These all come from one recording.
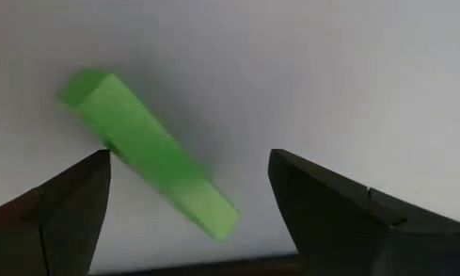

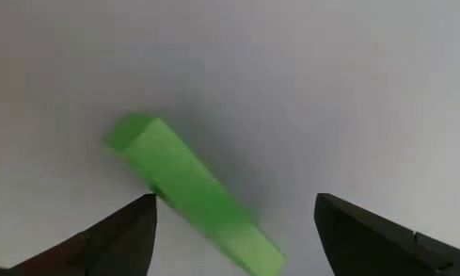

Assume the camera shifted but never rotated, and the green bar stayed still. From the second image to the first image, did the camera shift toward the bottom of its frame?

yes

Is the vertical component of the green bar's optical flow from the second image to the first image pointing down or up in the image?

up

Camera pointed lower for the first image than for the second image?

yes

